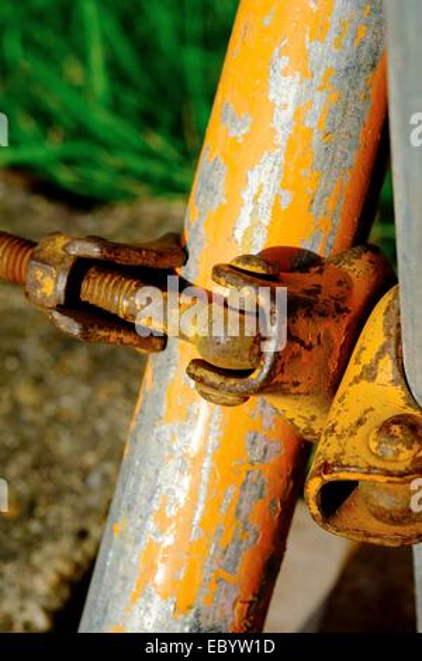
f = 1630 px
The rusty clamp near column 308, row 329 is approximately 5 centimetres in width.
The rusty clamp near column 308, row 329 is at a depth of 46 centimetres.
